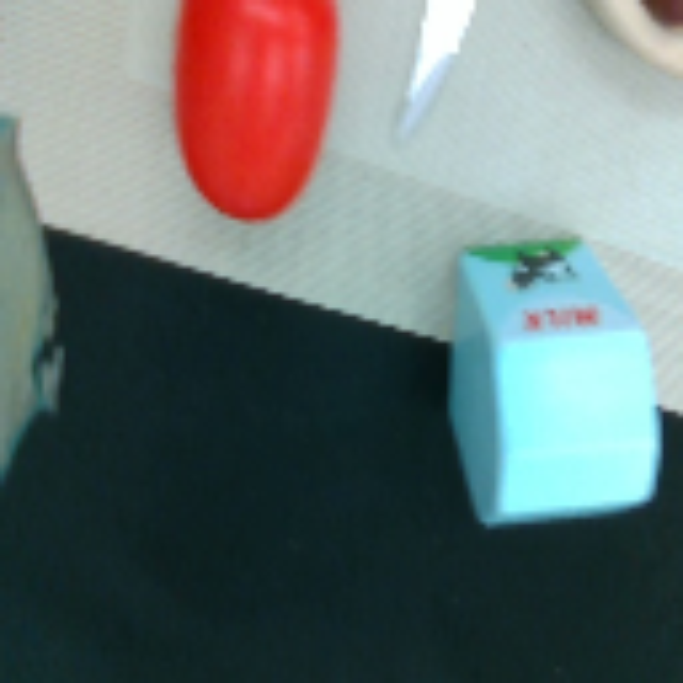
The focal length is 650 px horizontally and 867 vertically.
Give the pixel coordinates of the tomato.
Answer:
(258, 104)

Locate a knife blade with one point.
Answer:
(440,66)

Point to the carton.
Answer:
[552, 381]

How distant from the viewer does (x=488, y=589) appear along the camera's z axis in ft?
0.854
